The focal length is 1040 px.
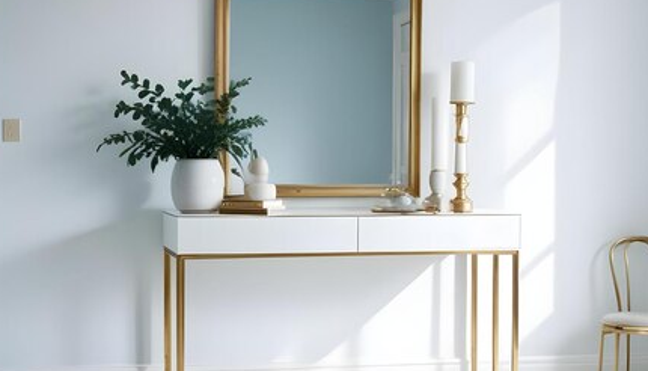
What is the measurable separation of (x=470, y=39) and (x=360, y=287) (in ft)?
4.02

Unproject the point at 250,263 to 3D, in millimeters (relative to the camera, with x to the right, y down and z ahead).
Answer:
(-318, 338, 4549)

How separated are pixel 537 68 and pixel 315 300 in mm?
1479

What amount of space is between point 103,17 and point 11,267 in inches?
44.4

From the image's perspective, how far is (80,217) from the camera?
4.48 metres

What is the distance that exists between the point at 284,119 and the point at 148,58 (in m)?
0.64

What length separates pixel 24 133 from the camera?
4.42m

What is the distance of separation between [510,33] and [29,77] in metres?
2.14

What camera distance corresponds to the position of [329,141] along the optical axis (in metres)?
4.60

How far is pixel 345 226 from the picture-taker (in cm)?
410

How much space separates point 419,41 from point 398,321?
126 centimetres

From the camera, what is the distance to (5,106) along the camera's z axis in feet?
14.5

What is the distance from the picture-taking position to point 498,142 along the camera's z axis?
4766 mm

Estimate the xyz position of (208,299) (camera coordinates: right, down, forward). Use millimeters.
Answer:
(-499, 493, 4536)

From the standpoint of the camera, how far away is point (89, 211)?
4.49 meters

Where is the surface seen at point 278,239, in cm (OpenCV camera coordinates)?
(-18, 21, 404)

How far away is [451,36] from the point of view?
4706mm

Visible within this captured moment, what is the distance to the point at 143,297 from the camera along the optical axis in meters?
4.53
